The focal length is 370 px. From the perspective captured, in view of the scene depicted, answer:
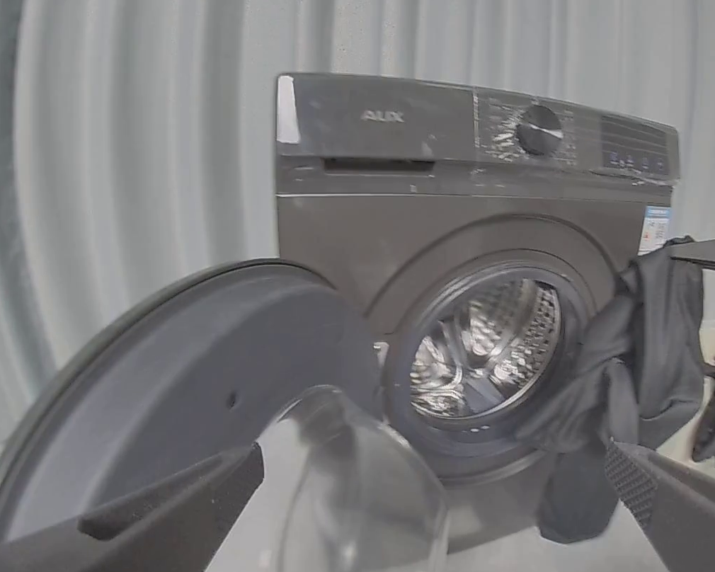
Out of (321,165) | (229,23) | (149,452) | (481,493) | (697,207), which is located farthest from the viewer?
(697,207)

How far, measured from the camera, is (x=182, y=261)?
823mm

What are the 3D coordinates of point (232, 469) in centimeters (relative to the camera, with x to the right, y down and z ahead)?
(-3.4, 4.8, 9.1)

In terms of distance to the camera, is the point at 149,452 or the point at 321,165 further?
the point at 321,165

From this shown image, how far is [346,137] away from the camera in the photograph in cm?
35.6

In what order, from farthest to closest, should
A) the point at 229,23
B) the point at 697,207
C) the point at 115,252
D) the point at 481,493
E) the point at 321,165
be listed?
1. the point at 697,207
2. the point at 115,252
3. the point at 229,23
4. the point at 481,493
5. the point at 321,165

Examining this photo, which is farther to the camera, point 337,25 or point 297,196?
point 337,25

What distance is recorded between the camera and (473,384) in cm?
80.8

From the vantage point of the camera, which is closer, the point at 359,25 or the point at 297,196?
the point at 297,196

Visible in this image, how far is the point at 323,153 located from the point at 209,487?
1.073 ft

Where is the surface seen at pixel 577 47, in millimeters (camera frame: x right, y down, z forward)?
(583, -663, 774)

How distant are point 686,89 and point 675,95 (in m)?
0.065

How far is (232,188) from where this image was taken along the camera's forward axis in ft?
2.598

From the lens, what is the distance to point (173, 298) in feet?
0.537

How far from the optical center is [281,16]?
2.204ft

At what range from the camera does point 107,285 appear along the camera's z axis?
78.6cm

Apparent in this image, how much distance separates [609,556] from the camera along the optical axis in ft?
1.861

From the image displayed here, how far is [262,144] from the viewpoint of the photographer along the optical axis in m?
0.774

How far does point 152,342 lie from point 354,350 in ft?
0.665

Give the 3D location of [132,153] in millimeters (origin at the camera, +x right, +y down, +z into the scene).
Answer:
(-492, -274, 719)

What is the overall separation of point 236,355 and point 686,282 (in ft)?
1.289

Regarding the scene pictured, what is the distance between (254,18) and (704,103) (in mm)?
1395

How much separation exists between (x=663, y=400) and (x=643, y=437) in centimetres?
4.7
